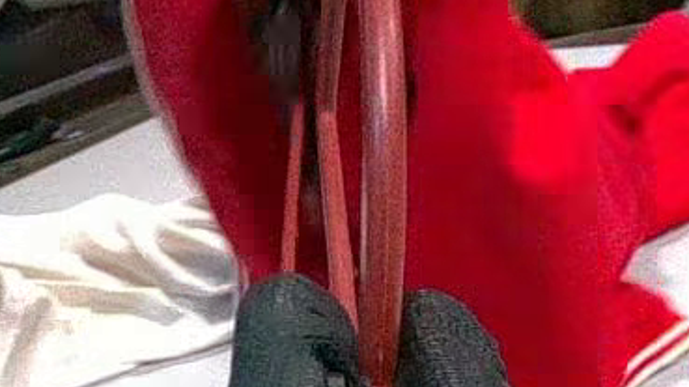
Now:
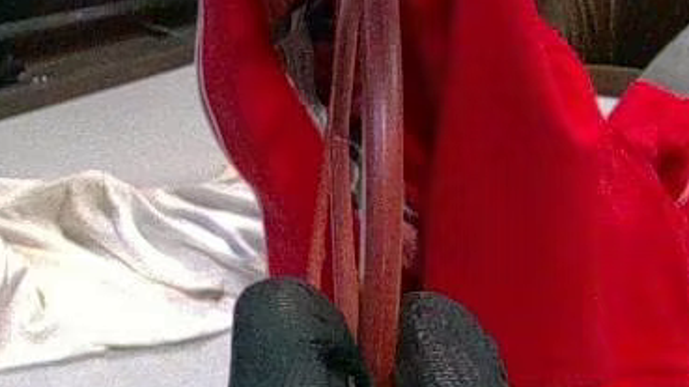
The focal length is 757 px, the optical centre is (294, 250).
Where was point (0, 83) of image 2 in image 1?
[38, 145]
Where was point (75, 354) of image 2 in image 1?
[105, 375]
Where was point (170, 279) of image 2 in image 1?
[192, 287]
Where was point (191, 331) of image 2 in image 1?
[217, 336]
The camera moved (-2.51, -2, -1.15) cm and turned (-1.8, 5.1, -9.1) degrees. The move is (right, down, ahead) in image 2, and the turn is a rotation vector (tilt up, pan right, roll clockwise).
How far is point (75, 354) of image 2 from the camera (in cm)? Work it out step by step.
Same point in image 1: (105, 375)
Lens distortion: small
With the camera's turn undone = (105, 375) rotated by (1.8, -5.1, 9.1) degrees = (17, 316)
Disparity in x = 17 − 75 = -58 px
Pixels from centre = 17 − 294 = -277 px
Depth = (focal length × move right − pixels from centre × move ahead) / disparity = (757 × (-2.51) − (-277) × (-1.15)) / (-58) = (-1900.07 − 318.55) / (-58) = -2218.62 / (-58) = 38.3 cm
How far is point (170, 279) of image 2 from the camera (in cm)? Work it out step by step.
Same point in image 1: (192, 287)
Lens distortion: small
With the camera's turn undone = (192, 287) rotated by (1.8, -5.1, 9.1) degrees = (120, 241)
Disparity in x = 120 − 170 = -50 px
Pixels from centre = 120 − 294 = -174 px
Depth = (focal length × move right − pixels from centre × move ahead) / disparity = (757 × (-2.51) − (-174) × (-1.15)) / (-50) = (-1900.07 − 200.1) / (-50) = -2100.17 / (-50) = 42.0 cm
